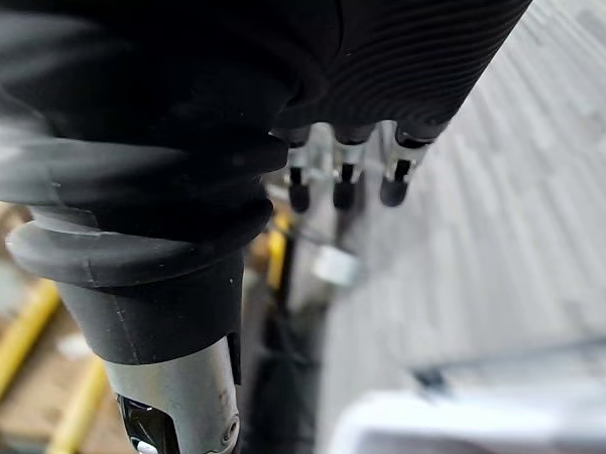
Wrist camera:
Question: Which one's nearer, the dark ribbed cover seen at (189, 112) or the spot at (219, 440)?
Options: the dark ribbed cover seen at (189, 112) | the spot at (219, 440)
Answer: the dark ribbed cover seen at (189, 112)

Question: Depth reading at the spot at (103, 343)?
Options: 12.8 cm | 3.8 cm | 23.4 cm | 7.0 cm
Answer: 7.0 cm

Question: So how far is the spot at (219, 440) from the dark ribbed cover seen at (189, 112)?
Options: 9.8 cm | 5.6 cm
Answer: 9.8 cm

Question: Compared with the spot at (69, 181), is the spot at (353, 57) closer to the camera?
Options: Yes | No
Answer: No

